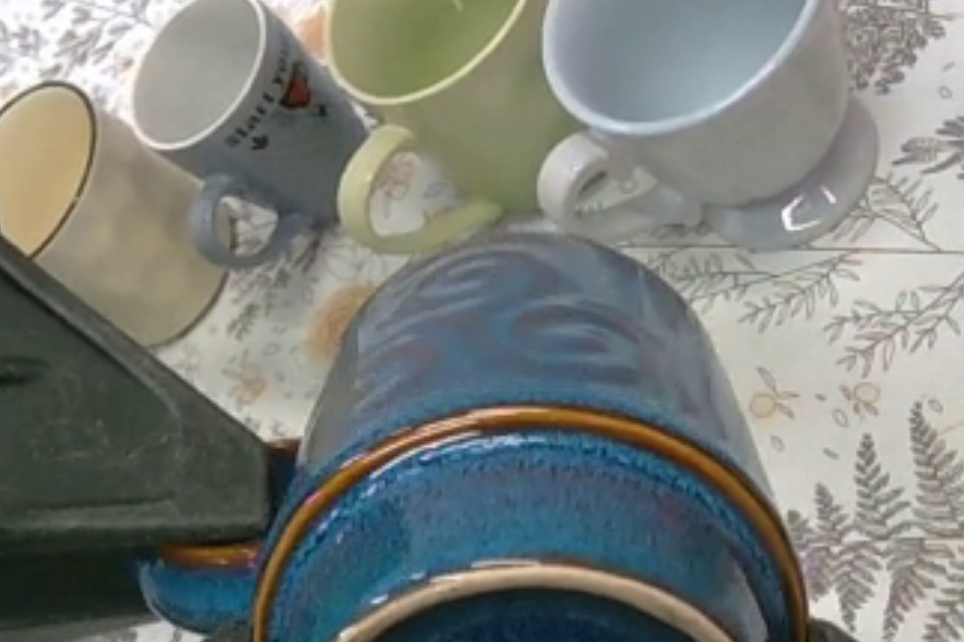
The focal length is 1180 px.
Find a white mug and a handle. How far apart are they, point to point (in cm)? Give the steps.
White mug: pixel (693, 28), depth ≈ 36.3 cm
Handle: pixel (386, 141), depth ≈ 39.2 cm
Gap in the image plane ≈ 10.3 cm
Depth gap = 39.2 - 36.3 = 2.9 cm
Straight-line distance = sqrt(gap in the image plane^2 + depth gap^2) = sqrt(10.3^2 + 2.9^2) = 10.7 cm
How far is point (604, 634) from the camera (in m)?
0.112
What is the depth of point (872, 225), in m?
0.385
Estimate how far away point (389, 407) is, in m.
0.125
